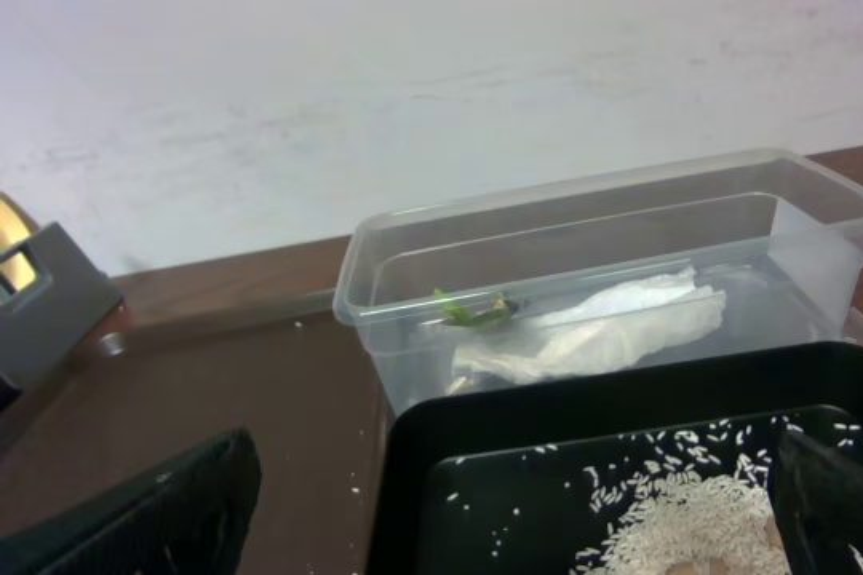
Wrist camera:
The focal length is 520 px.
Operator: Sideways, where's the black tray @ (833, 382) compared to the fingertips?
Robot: Right 18.6 cm
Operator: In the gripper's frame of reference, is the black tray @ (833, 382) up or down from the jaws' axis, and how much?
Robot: Down 10.2 cm
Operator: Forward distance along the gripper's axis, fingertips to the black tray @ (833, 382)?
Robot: 17.4 cm
